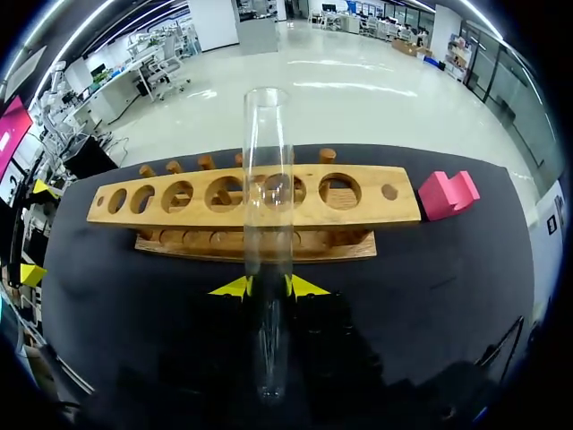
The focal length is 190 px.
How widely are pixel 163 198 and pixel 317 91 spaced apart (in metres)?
2.15

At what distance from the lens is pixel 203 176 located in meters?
0.10

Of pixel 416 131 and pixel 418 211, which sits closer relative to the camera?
pixel 418 211

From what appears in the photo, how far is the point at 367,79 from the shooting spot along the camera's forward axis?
1.92 m

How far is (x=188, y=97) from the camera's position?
1969 mm

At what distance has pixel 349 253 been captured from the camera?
14.4 cm

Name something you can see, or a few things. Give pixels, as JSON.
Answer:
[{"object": "small pink block", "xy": [447, 194]}]

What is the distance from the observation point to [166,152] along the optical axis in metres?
1.46

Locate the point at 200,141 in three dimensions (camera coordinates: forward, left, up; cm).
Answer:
(147.7, 63.9, 58.5)

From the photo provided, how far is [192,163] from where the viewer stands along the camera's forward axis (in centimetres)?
22.3

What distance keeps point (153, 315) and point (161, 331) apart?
0.061 ft

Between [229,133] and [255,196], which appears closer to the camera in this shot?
[255,196]

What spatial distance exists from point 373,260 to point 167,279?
0.20m

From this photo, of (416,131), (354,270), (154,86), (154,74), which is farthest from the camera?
(154,86)

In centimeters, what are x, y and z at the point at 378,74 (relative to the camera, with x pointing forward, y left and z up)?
(201.5, -156.8, 203.7)

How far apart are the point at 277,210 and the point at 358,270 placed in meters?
0.11

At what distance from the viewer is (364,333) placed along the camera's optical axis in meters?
0.12

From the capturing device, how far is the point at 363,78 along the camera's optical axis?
1931 mm
